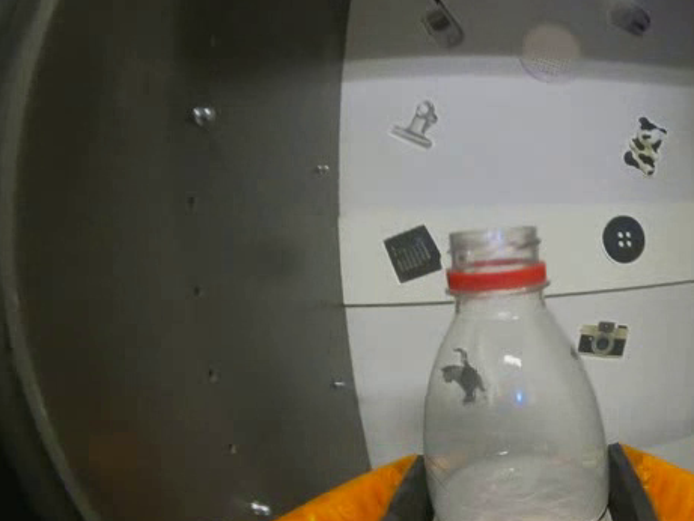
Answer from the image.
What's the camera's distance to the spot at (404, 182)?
It's about 385 mm away.

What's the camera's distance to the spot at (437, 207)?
It's about 383 mm away.

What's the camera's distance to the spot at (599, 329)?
It's about 364 mm away.

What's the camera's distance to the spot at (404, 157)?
It's about 382 mm away.

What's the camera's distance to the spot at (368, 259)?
It's about 396 mm away.

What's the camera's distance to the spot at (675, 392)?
It's about 358 mm away.

